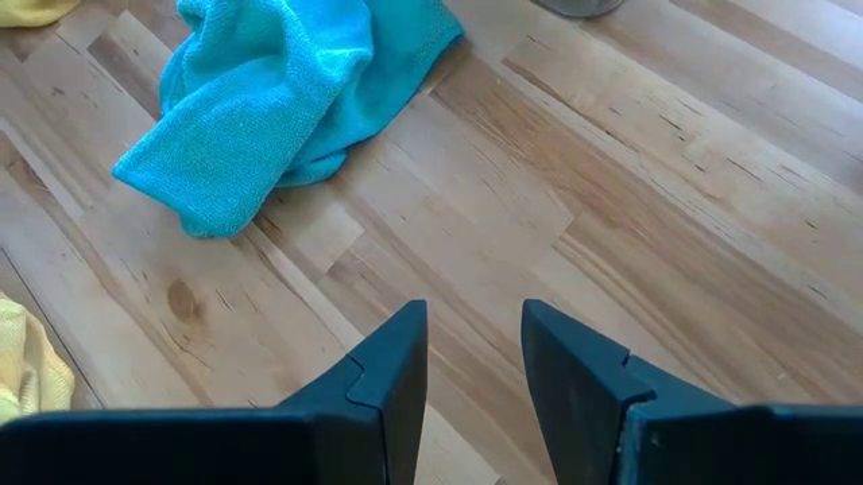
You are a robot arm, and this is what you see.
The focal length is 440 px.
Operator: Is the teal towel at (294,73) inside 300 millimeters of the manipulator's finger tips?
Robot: yes
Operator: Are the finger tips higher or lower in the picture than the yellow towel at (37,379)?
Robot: The finger tips are higher in the picture.
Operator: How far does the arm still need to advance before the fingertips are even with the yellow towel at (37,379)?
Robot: The fingertips would draw level with the yellow towel at (37,379) after a forward move of 11.8 centimeters.
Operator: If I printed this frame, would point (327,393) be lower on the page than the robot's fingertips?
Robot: Yes.
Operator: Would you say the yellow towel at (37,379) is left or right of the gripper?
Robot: With respect to the fingers, the yellow towel at (37,379) is located on the left.
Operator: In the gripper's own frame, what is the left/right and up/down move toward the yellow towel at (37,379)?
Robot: To center the yellow towel at (37,379) on the tool axis, the gripper moves 25.1 centimeters to the left and 11.1 centimeters down.
